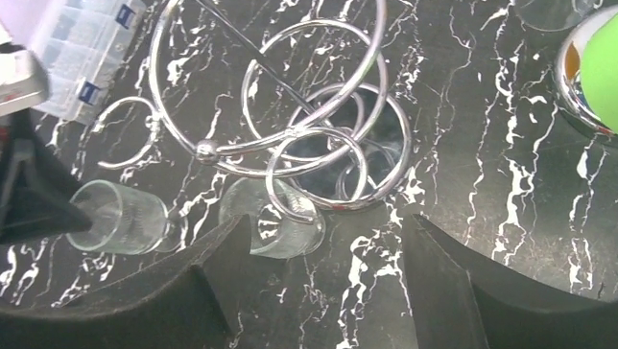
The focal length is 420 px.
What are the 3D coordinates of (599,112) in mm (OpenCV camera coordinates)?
(158, -34, 216)

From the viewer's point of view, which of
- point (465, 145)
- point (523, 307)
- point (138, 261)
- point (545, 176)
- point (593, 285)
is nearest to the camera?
point (523, 307)

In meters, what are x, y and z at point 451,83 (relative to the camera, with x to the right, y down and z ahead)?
(0.153, -0.097, 0.437)

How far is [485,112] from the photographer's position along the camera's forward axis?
0.42 meters

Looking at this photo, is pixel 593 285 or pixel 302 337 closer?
pixel 593 285

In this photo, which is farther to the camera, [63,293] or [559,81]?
[63,293]

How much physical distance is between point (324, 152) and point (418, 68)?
14.0 centimetres

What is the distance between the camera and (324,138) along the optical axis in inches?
18.25

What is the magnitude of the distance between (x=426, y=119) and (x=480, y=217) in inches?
4.57

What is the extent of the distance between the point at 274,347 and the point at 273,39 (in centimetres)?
36.0

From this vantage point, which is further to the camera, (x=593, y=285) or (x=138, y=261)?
(x=138, y=261)

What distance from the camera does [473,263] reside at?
94 mm

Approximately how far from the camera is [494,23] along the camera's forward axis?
438mm

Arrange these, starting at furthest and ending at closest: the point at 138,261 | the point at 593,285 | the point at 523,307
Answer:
the point at 138,261 → the point at 593,285 → the point at 523,307

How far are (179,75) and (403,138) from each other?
0.31 meters

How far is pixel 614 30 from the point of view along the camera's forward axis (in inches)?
7.81

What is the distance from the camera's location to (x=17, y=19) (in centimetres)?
71.9

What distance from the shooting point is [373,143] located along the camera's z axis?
0.45 meters

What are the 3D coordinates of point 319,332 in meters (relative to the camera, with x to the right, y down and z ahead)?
(0.011, 0.159, 0.422)

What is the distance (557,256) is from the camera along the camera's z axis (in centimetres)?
36.7

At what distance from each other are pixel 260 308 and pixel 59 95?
0.40 metres

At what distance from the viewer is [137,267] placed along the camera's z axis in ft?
1.68

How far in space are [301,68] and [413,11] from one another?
5.74 inches
